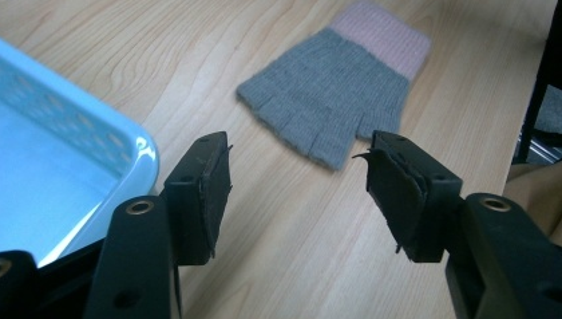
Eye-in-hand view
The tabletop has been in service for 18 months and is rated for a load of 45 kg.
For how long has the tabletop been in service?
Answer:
The tabletop has been in service for 18 months.
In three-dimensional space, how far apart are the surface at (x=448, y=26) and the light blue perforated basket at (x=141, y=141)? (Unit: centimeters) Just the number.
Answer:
31.5
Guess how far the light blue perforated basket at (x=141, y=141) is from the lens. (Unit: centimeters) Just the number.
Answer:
10.0
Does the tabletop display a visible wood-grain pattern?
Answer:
Yes, it does.
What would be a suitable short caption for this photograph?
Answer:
Knitted glove near a blue basket
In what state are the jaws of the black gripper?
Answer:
Open
